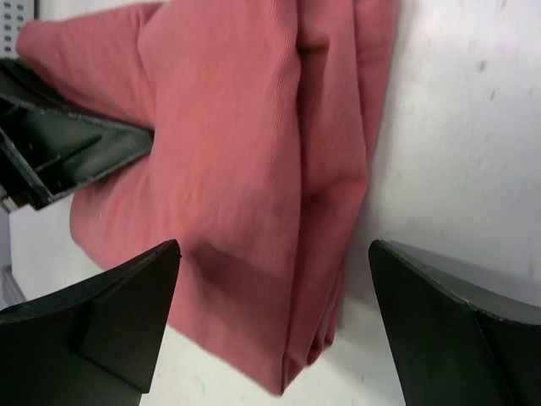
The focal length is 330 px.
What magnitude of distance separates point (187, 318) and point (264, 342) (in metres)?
0.045

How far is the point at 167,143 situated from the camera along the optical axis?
17.9 centimetres

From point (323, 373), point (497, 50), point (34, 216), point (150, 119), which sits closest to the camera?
point (497, 50)

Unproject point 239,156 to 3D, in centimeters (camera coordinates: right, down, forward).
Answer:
(-1.6, -2.2, 14.0)

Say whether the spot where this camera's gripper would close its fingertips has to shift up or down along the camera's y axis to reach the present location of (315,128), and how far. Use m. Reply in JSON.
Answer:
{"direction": "up", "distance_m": 0.049}

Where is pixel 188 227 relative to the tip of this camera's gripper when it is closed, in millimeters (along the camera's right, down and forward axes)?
(-41, -8, 10)

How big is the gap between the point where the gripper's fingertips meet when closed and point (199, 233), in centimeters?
3.5

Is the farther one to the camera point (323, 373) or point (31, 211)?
point (31, 211)

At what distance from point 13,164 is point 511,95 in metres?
0.282

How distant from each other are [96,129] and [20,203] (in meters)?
0.069

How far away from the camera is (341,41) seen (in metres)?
0.125

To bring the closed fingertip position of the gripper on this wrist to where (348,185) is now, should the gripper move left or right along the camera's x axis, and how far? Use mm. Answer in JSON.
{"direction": "right", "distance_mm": 30}

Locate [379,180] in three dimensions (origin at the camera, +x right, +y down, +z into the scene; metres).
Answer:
(0.045, -0.012, 0.147)

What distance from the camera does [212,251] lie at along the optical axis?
0.150 m

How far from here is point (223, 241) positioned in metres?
0.144

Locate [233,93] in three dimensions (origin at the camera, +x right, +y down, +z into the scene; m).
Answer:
(-0.019, -0.050, 0.145)

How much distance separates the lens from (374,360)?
160mm

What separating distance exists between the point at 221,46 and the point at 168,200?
0.081m

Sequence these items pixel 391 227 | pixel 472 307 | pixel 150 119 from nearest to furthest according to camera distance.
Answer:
pixel 472 307 < pixel 391 227 < pixel 150 119

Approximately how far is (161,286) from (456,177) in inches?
4.75

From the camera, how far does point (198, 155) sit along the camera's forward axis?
15.9 cm

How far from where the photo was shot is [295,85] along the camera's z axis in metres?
0.126

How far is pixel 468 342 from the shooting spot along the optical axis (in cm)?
7.4

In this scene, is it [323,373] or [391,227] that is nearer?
[391,227]

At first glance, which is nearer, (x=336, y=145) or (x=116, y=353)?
(x=116, y=353)

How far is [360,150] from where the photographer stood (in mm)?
130

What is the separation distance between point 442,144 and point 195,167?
10.8 cm
